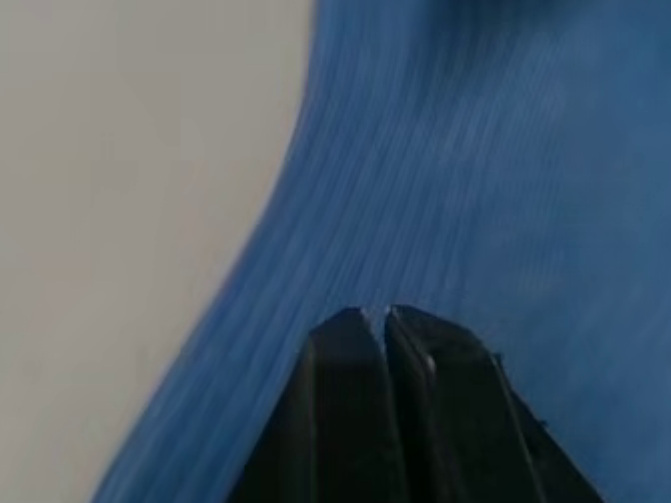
Prompt: Which sits further from the lens, the surface at (423, 373) or the surface at (641, 183)? Answer in a sentence.
Response: The more distant is the surface at (641, 183).

Prompt: Which sits further from the lens, the surface at (325, 121) or the surface at (313, 289)? Answer in a sentence.
Response: The more distant is the surface at (325, 121).

Prompt: Report the depth value at the surface at (297, 201). Measure in cm. Round it. Answer in a sentence.
Response: The surface at (297, 201) sits about 13 cm away.

Prompt: How far apart, point to point, are the surface at (325, 121) and the surface at (423, 373) in cm? Round it. Tell me briefly.
Response: Roughly 8 cm in a straight line.

Prompt: Tell me the distance between the surface at (313, 289) and the surface at (297, 201). Measure in cm. Round it. Tell me briefly.
Response: Somewhere around 2 cm.

Prompt: How far into the scene is the surface at (403, 291), counting from the camera in cm? Round it. Answer in a sentence.
Response: The surface at (403, 291) sits about 12 cm away.

Prompt: how far away is the surface at (641, 183) from the surface at (403, 291)
Measure in cm. Round it. Answer in a sentence.
Response: I get 4 cm.

Prompt: Is the separation between the surface at (235, 335) and the camera under 20 cm?
Response: yes

